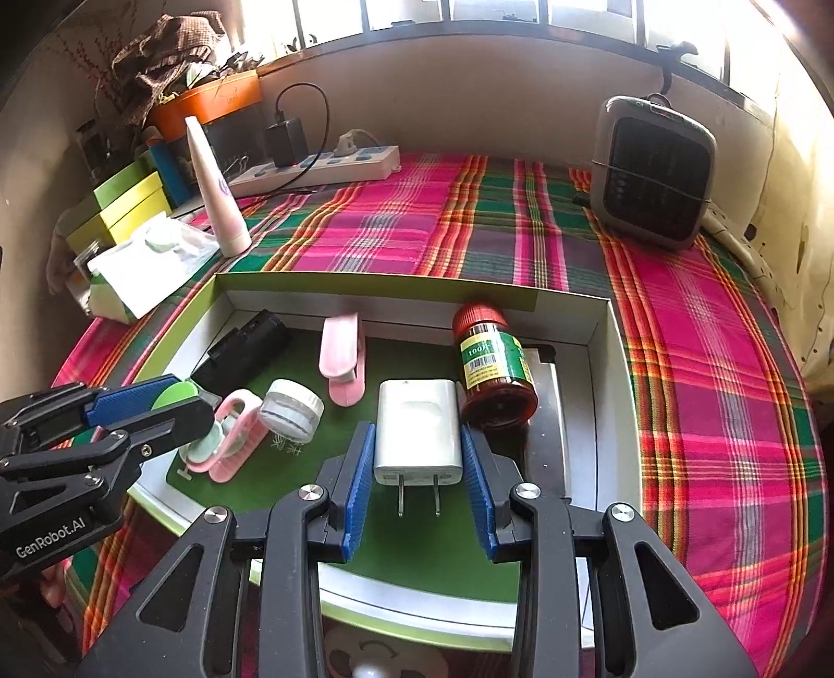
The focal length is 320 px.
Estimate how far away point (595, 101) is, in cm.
28.3
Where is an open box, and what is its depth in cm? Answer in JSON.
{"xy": [599, 339], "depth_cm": 14.2}
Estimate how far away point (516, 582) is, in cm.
9.5
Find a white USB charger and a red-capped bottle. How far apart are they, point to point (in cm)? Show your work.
White USB charger: at (418, 430), depth ≈ 11.6 cm
Red-capped bottle: at (493, 365), depth ≈ 12.0 cm
Difference in the image plane ≈ 3.7 cm
Depth difference = 12.0 - 11.6 = 0.4 cm
Distance = √(difference in the image plane² + depth difference²) = √(3.7² + 0.4²) = 3.7 cm
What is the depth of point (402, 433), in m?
0.116
